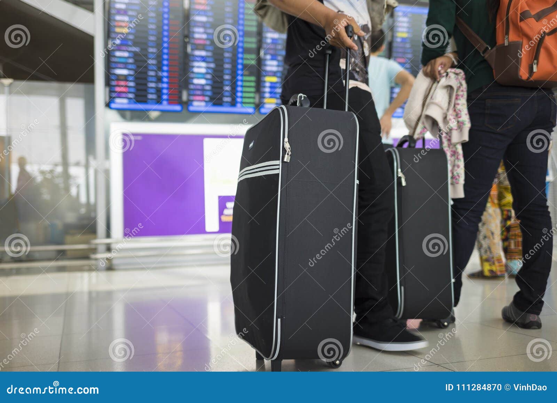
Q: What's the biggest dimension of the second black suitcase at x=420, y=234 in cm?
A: approx. 63 centimeters
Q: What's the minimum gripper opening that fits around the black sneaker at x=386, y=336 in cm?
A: approx. 10 centimeters
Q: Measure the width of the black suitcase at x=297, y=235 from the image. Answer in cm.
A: approx. 34 centimeters
